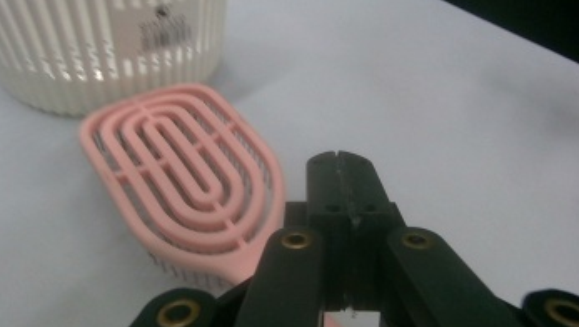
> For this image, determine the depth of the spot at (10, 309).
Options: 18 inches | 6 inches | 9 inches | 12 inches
6 inches
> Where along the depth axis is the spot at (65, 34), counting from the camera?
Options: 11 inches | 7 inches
7 inches
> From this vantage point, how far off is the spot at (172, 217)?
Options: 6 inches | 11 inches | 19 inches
6 inches
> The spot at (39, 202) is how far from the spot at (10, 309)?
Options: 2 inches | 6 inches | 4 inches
2 inches
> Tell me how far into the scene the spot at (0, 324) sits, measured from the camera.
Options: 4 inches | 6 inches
6 inches
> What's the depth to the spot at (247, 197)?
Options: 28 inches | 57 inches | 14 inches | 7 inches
7 inches
